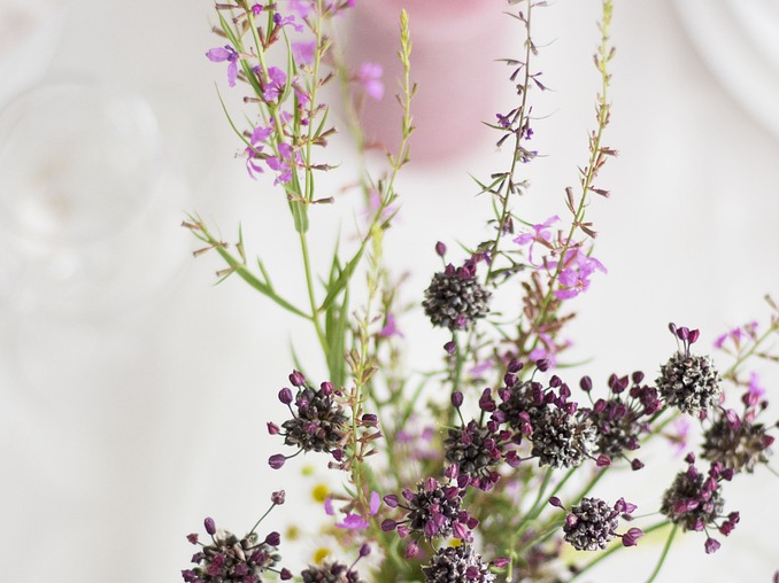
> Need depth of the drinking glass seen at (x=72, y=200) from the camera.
555 mm
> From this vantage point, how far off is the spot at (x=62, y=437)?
581 mm
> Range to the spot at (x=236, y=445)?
542 mm
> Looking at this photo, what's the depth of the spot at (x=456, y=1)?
514 mm
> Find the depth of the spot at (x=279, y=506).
554 mm
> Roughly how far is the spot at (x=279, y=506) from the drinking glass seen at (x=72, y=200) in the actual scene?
129 mm
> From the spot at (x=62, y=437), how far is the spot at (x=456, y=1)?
212 mm
